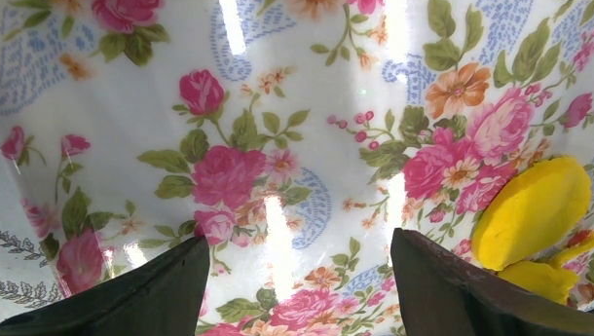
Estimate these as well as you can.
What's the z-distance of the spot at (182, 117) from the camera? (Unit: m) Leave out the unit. 0.123
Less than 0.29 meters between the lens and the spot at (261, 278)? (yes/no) Yes.
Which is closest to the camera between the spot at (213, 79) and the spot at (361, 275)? spot at (213, 79)
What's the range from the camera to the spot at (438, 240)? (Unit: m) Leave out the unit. 0.194
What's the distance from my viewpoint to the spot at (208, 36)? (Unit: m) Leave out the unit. 0.113
